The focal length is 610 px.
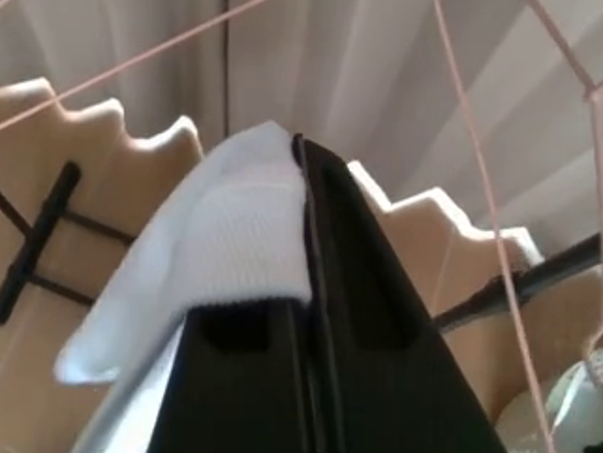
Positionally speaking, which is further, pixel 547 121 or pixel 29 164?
pixel 29 164

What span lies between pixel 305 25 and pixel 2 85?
915 mm

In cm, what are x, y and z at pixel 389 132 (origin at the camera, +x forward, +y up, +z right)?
(118.8, 18.1, 16.9)

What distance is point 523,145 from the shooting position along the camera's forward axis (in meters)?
1.092

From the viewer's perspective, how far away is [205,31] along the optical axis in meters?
0.958

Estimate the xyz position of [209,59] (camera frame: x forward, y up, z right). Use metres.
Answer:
(1.013, 0.284, -0.155)

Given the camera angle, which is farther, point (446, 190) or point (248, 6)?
point (446, 190)

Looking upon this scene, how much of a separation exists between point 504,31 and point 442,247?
28.62 inches

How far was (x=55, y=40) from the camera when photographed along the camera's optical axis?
1177 millimetres

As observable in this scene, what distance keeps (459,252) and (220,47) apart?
771mm

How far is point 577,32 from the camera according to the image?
81.5 centimetres

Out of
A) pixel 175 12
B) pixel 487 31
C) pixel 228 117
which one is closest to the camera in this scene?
pixel 487 31

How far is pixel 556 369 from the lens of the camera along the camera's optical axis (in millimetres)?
1407

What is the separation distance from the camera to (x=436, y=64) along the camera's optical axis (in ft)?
3.085

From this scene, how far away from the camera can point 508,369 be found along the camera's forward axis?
1.396m

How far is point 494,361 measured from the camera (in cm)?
139.7

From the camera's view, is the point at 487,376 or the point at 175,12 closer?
the point at 175,12

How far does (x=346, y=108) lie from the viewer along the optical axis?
1.118 meters

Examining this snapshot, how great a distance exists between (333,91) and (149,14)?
1.141 feet

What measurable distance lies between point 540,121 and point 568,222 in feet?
1.037

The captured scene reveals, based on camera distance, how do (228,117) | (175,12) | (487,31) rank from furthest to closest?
(228,117)
(175,12)
(487,31)

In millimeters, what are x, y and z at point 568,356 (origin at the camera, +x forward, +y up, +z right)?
(1420, -282, 582)

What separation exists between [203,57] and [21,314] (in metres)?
0.716
